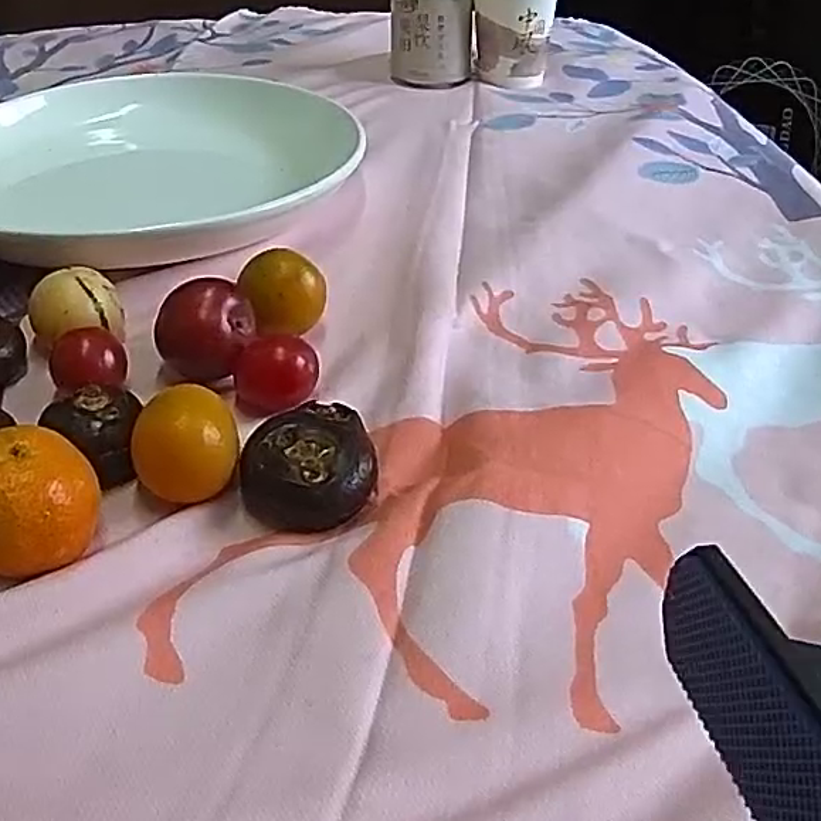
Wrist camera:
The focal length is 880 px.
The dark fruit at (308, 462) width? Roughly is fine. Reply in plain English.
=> Maybe 4 cm.
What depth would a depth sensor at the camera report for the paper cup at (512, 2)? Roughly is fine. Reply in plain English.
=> Looks like 63 cm.
